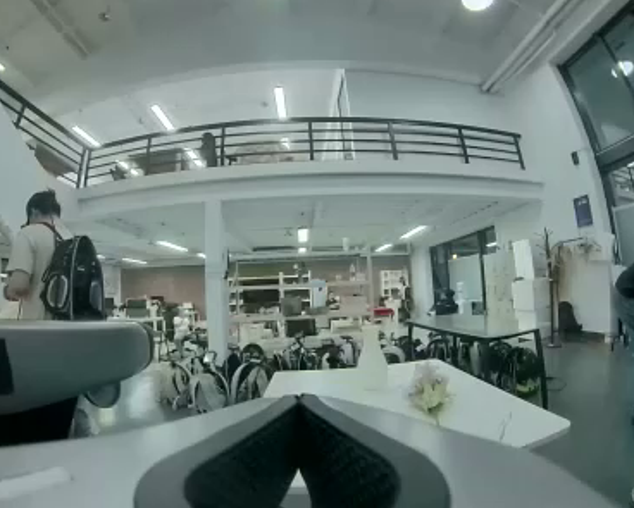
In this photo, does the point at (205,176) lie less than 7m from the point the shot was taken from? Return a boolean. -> True
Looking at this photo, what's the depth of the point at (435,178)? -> 3.52m
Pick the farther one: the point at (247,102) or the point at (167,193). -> The point at (247,102)
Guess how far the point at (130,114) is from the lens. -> 5.09m
